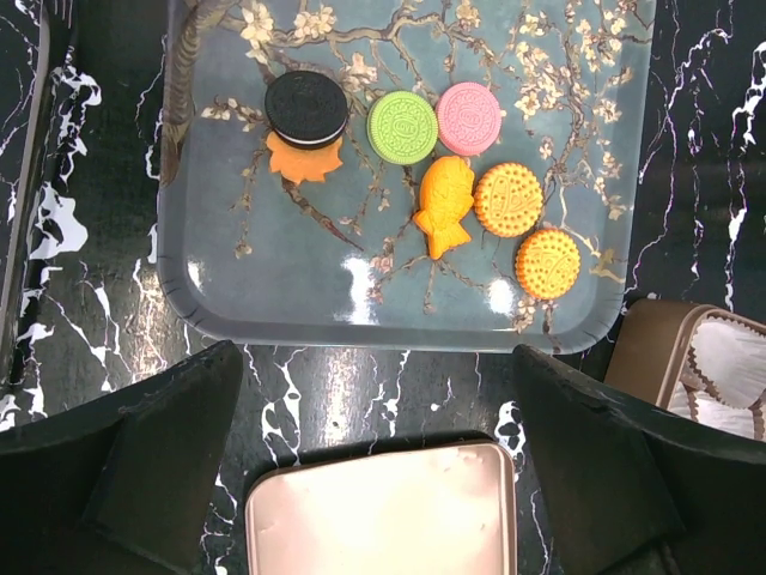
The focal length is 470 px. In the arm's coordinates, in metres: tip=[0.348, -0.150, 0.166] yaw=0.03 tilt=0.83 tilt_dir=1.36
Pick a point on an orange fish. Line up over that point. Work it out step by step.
Orange fish: pixel (448, 180)
Where the gripper would land: (321, 307)
Gap right in the image: about 0.074 m
Gap up in the image: about 0.079 m
Image right, in the arm's axes = (cos(yaw), sin(yaw)) = (cos(0.03), sin(0.03)) = (1.000, 0.030)
Image up, in the arm's axes = (-sin(yaw), cos(yaw)) = (-0.030, 1.000)
Move = gap right * image right + gap up * image up = 0.074 * (1.000, 0.030) + 0.079 * (-0.030, 1.000) = (0.072, 0.081) m
Target = tip + move = (0.348, -0.150) + (0.072, 0.081) = (0.420, -0.069) m
Distance to move = sqrt(0.072^2 + 0.081^2) = 0.108 m
Lined up already (within 0.02 m)? 0.108 >= 0.02, so no
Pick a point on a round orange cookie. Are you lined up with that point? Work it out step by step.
Round orange cookie: pixel (509, 194)
Where the gripper would land: (321, 307)
Gap right in the image: about 0.119 m
Gap up in the image: about 0.073 m
Image right, in the arm's axes = (cos(yaw), sin(yaw)) = (cos(0.03), sin(0.03)) = (1.000, 0.030)
Image up, in the arm's axes = (-sin(yaw), cos(yaw)) = (-0.030, 1.000)
Move = gap right * image right + gap up * image up = 0.119 * (1.000, 0.030) + 0.073 * (-0.030, 1.000) = (0.117, 0.077) m
Target = tip + move = (0.348, -0.150) + (0.117, 0.077) = (0.465, -0.073) m
Distance to move = sqrt(0.117^2 + 0.077^2) = 0.140 m
Lined up (within 0.02 m)? 0.140 >= 0.02, so no
